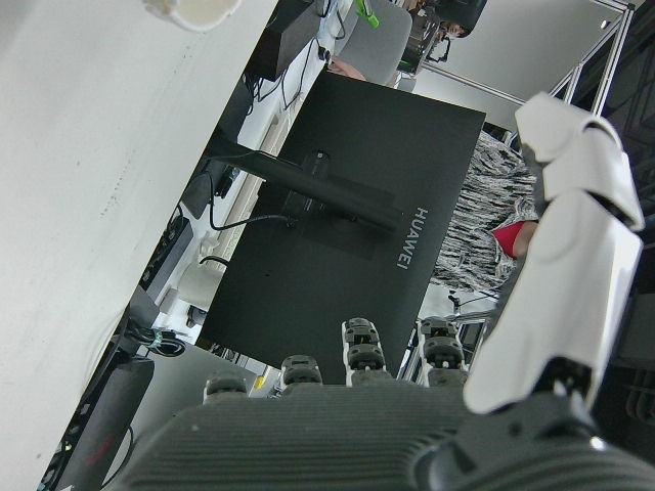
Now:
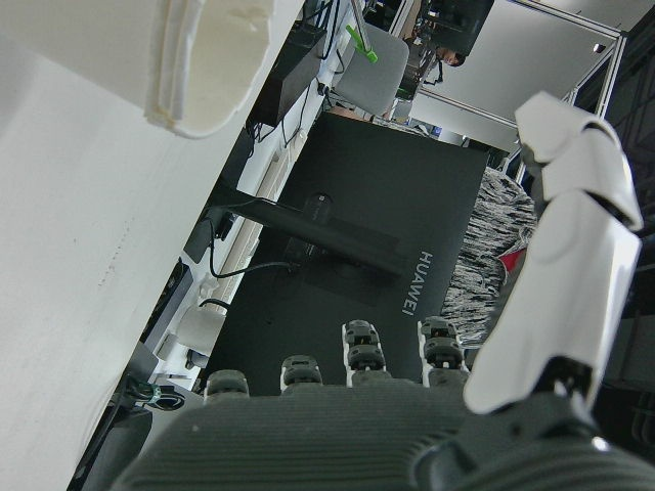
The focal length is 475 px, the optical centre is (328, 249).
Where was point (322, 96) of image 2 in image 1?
[323, 61]
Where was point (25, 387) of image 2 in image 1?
[32, 303]
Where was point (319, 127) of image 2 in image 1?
[318, 85]
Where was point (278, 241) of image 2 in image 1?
[277, 196]
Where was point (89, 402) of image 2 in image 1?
[93, 332]
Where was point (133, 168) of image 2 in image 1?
[134, 99]
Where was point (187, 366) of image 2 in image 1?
[188, 324]
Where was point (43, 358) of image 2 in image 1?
[49, 278]
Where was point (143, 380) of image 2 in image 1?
[146, 325]
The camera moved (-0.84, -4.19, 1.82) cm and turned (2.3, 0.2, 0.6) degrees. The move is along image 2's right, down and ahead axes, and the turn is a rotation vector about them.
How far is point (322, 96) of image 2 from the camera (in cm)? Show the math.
In image 1: (323, 61)
Lens distortion: small
Corrected for the turn = (323, 61) rotated by (-2.3, -0.2, -0.6) degrees = (320, 83)
Shift in y = 83 - 96 = -13 px
Pixels from centre = 83 - 249 = -166 px
Depth = (focal length * move down - pixels from centre * move ahead) / shift = (475 * (-4.19) - (-166) * 1.82) / (-13) = (-1990.25 - (-302.12)) / (-13) = -1688.13 / (-13) = 129.9 cm
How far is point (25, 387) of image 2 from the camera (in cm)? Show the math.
In image 1: (32, 303)
Lens distortion: small
Corrected for the turn = (32, 303) rotated by (-2.3, -0.2, -0.6) degrees = (29, 326)
Shift in y = 326 - 387 = -61 px
Pixels from centre = 326 - 249 = 77 px
Depth = (focal length * move down - pixels from centre * move ahead) / shift = (475 * (-4.19) - 77 * 1.82) / (-61) = (-1990.25 - 140.14) / (-61) = -2130.39 / (-61) = 34.9 cm
